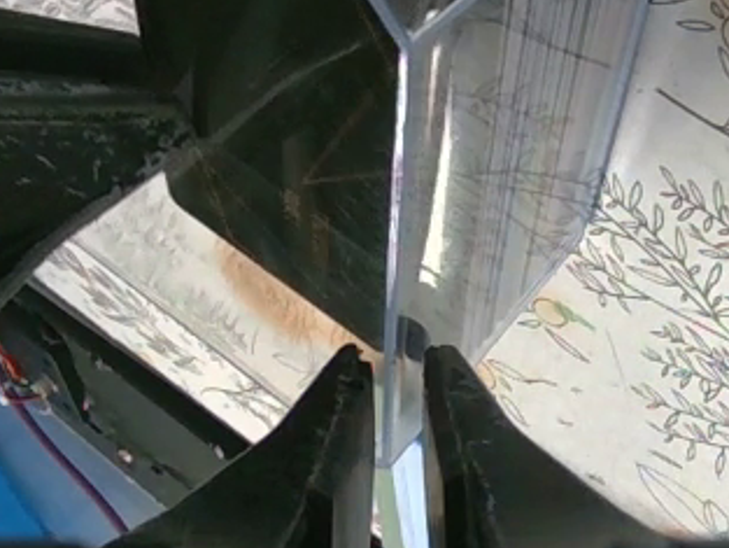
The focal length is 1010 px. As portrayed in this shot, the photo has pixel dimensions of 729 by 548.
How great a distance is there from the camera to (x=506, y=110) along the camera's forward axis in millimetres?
133

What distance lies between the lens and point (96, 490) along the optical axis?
646 millimetres

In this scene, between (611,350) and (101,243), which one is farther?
(101,243)

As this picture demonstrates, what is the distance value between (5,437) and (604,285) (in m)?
0.664

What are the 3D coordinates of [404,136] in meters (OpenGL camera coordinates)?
(0.005, 0.017, -0.120)

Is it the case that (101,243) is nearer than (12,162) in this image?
No

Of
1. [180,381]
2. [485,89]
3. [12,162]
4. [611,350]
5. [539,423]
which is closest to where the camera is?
[485,89]

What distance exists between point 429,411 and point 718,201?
69 millimetres

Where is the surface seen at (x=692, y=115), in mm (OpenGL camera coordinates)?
(52, 25, -157)

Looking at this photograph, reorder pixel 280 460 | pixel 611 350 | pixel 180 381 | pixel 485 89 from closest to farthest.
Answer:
pixel 280 460 < pixel 485 89 < pixel 611 350 < pixel 180 381

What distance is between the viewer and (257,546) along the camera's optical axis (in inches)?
3.04

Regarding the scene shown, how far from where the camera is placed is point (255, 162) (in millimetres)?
156

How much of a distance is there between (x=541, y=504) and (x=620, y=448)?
0.498 ft

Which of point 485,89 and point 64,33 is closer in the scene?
point 485,89

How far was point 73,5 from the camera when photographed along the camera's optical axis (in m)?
0.274

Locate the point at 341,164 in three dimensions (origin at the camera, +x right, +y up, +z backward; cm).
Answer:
(-0.3, 1.5, -13.7)

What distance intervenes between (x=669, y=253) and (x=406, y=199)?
71 millimetres

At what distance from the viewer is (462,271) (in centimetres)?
15.3

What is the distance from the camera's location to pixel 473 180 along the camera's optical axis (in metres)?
0.138

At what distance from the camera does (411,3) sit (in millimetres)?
107

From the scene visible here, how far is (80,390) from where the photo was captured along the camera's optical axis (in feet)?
1.699

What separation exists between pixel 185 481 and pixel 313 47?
40.2 centimetres

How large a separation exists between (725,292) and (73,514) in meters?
0.699
